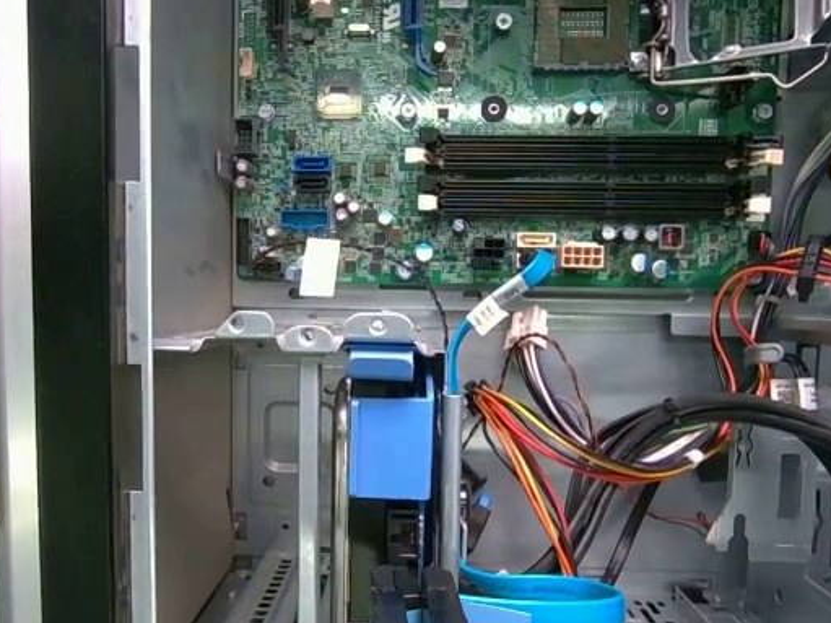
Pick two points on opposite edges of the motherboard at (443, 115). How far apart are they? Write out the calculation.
Real size ~ 24.3 cm
Edge pixels: (237, 113), (777, 120)
Size in the image = sqrt((777 - 237)**2 + (120 - 113)**2) = 540 px
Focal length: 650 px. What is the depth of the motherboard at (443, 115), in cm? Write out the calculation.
Depth = focal length * real size / size in the image = 650 * 24.3 / 540 = 29.2 cm
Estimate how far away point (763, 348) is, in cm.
26.3
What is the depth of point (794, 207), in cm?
27.8
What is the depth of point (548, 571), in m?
0.253
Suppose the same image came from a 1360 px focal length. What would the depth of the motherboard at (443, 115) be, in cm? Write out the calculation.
Depth = focal length * real size / size in the image = 1360 * 24.3 / 540 = 61.2 cm
